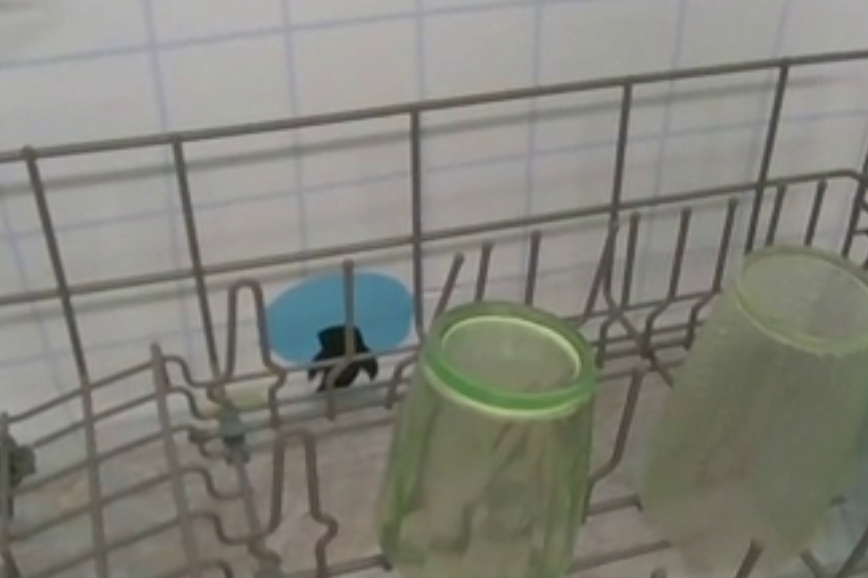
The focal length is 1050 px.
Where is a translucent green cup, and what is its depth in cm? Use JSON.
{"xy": [486, 483], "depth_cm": 37.3}
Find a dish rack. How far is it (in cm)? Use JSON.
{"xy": [116, 576], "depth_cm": 46.9}
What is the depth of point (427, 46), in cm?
51.4
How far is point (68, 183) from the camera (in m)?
0.501
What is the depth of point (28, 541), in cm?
48.5
